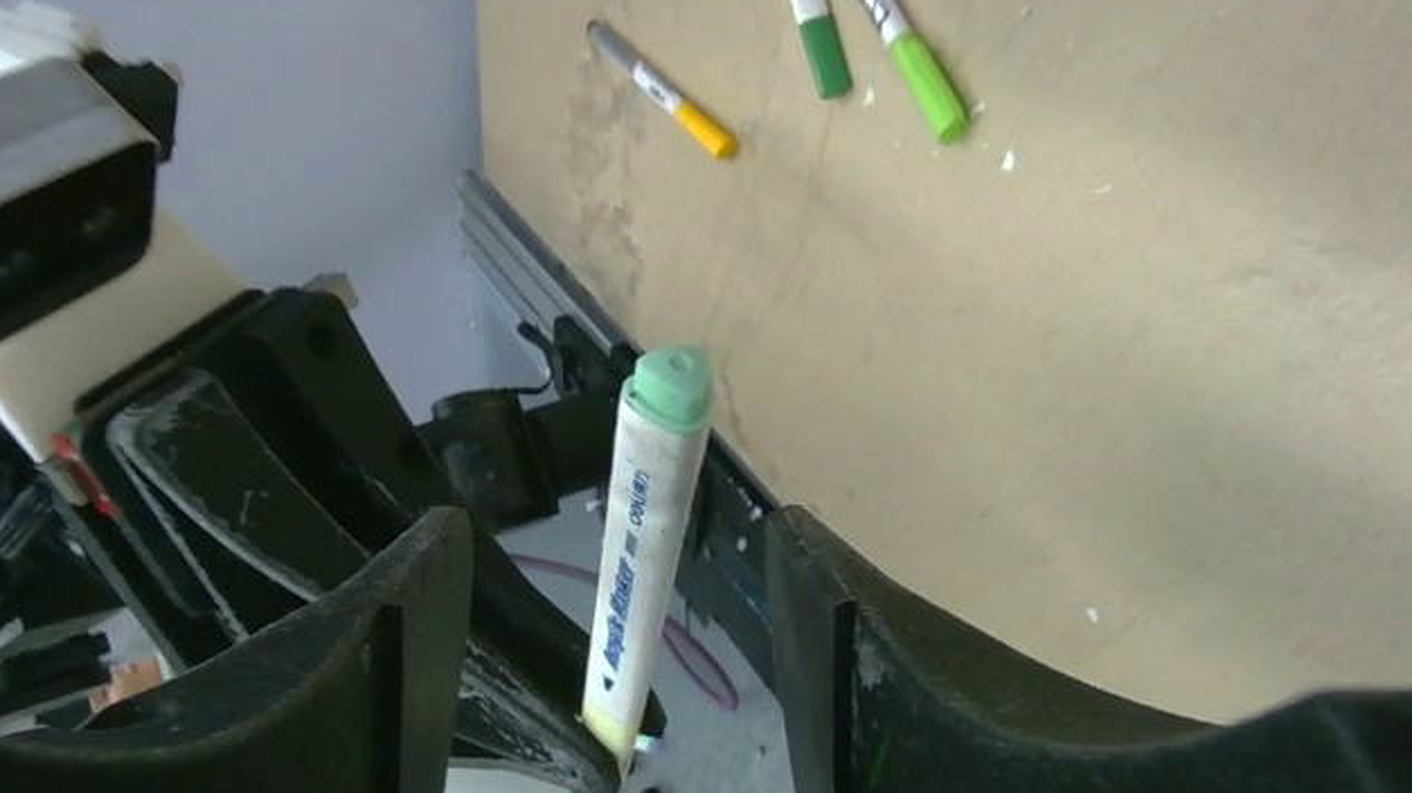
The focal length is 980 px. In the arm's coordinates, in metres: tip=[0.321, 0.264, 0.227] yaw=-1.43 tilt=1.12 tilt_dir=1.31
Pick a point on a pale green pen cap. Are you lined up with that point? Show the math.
Pale green pen cap: pixel (667, 390)
Going straight down, the gripper lands at: (1395, 272)
Error right in the image ≈ 0.005 m (as if seen from straight overhead; perspective puts the point's pixel left of the landing spot)
Error up in the image ≈ 0.024 m (as if seen from straight overhead; perspective puts the point's pixel below the landing spot)
Image right, in the arm's axes = (cos(yaw), sin(yaw)) = (cos(-1.43), sin(-1.43)) = (0.140, -0.990)
Image up, in the arm's axes = (-sin(yaw), cos(yaw)) = (0.990, 0.140)
Move = error right * image right + error up * image up = 0.005 * (0.140, -0.990) + 0.024 * (0.990, 0.140) = (0.024, -0.002) m
New position = tip + move = (0.321, 0.264) + (0.024, -0.002) = (0.345, 0.262) m
Distance to move = sqrt(0.024^2 + (-0.002)^2) = 0.024 m
Lined up (within 0.02 m)? 0.024 >= 0.02, so no
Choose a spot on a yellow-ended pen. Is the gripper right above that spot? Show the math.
Yellow-ended pen: pixel (719, 143)
Going straight down, the gripper lands at: (1395, 272)
Error right in the image ≈ -0.283 m
Error up in the image ≈ -0.034 m (as if seen from straight overhead; perspective puts the point's pixel above the landing spot)
Image right, in the arm's axes = (cos(yaw), sin(yaw)) = (cos(-1.43), sin(-1.43)) = (0.140, -0.990)
Image up, in the arm's axes = (-sin(yaw), cos(yaw)) = (0.990, 0.140)
Move = error right * image right + error up * image up = -0.283 * (0.140, -0.990) + (-0.034) * (0.990, 0.140) = (-0.073, 0.275) m
New position = tip + move = (0.321, 0.264) + (-0.073, 0.275) = (0.248, 0.539) m
Distance to move = sqrt((-0.073)^2 + 0.275^2) = 0.285 m
Lined up (within 0.02 m)? 0.285 >= 0.02, so no
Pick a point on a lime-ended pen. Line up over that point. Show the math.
Lime-ended pen: pixel (937, 100)
Going straight down, the gripper lands at: (1395, 272)
Error right in the image ≈ -0.147 m
Error up in the image ≈ 0.013 m
Image right, in the arm's axes = (cos(yaw), sin(yaw)) = (cos(-1.43), sin(-1.43)) = (0.140, -0.990)
Image up, in the arm's axes = (-sin(yaw), cos(yaw)) = (0.990, 0.140)
Move = error right * image right + error up * image up = -0.147 * (0.140, -0.990) + 0.013 * (0.990, 0.140) = (-0.008, 0.147) m
New position = tip + move = (0.321, 0.264) + (-0.008, 0.147) = (0.313, 0.411) m
Distance to move = sqrt((-0.008)^2 + 0.147^2) = 0.147 m
Lined up before the move (within 0.02 m)? 0.147 >= 0.02, so no
